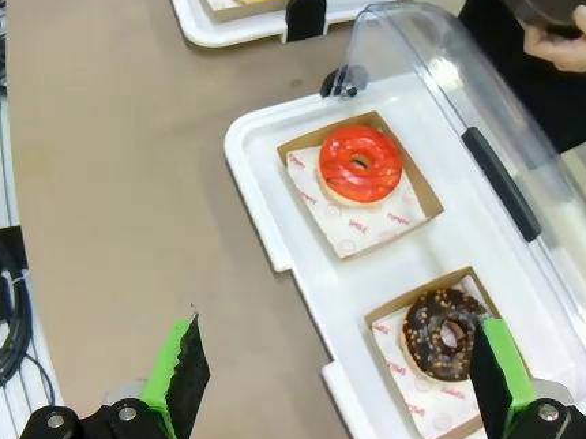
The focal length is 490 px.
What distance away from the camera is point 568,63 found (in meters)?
0.446

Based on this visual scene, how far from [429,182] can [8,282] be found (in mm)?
550

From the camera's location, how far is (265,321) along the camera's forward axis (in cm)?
47.0

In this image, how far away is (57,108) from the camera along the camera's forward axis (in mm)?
548

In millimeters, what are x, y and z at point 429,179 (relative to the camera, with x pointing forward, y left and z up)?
(541, -154, 45)

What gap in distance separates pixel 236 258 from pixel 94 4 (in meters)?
0.433

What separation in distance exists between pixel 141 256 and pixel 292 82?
27.8 centimetres

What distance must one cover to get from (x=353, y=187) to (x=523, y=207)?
0.210 metres

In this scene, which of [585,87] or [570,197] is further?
[585,87]

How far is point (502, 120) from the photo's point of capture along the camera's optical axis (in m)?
0.374

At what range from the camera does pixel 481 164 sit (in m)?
0.330

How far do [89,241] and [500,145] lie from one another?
403 millimetres

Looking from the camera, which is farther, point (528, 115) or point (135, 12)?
point (135, 12)

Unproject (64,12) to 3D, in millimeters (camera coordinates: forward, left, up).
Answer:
(613, 332, 289)

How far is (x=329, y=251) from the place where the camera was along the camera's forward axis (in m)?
0.494

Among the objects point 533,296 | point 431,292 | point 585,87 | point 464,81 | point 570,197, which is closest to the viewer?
point 570,197

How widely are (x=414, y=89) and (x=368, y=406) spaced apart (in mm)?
375

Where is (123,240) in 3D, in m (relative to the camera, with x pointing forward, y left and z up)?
(0.490, 0.175, -0.023)

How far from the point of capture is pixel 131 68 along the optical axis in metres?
0.580

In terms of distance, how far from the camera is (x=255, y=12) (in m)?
0.607

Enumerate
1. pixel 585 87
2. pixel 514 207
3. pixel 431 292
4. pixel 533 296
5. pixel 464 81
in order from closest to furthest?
pixel 514 207 → pixel 464 81 → pixel 431 292 → pixel 533 296 → pixel 585 87

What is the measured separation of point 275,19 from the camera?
600 mm

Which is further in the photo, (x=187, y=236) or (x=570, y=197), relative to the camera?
(x=187, y=236)
